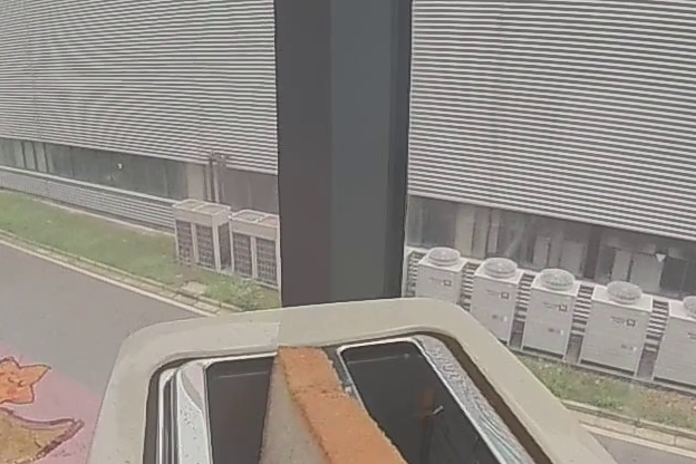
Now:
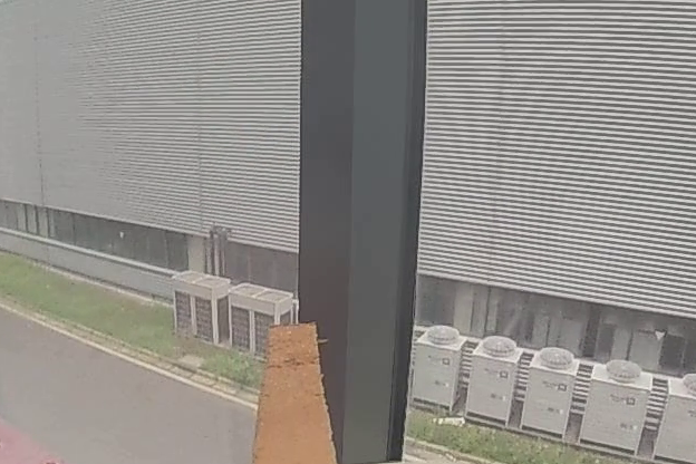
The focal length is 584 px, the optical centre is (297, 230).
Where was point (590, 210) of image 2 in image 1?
[586, 129]
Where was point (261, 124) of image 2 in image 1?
[246, 46]
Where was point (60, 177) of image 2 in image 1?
[43, 110]
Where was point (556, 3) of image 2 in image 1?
out of view
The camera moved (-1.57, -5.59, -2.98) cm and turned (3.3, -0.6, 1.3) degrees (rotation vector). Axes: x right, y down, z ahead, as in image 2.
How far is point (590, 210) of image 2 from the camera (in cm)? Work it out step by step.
Match in image 1: (586, 129)
Lens distortion: too large to triangulate
Depth by eye ≈ 58.3 cm
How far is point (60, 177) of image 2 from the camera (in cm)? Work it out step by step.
Match in image 1: (43, 110)
Lens distortion: too large to triangulate
Depth by eye ≈ 116.2 cm
